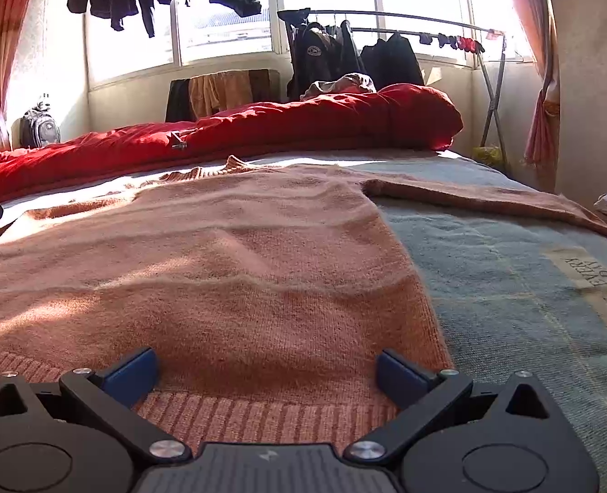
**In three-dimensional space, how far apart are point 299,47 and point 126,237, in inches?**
61.2 inches

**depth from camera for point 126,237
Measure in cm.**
26.8 centimeters

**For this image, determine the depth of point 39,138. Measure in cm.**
144.1 centimeters

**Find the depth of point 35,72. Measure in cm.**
146.8 centimeters

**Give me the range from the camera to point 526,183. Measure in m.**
1.723 meters

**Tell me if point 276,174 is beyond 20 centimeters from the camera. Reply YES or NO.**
YES

